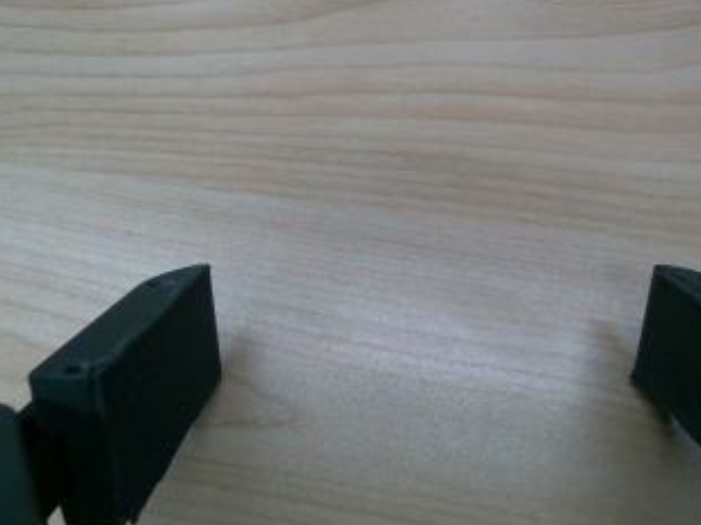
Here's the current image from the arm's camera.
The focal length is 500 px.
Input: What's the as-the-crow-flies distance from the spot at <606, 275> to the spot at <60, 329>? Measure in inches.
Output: 4.8
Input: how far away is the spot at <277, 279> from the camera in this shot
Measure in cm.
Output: 11.4
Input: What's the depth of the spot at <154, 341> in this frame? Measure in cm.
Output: 7.3
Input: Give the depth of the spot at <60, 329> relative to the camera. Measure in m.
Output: 0.112
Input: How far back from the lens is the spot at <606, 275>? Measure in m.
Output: 0.109
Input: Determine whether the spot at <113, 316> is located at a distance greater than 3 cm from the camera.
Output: Yes.
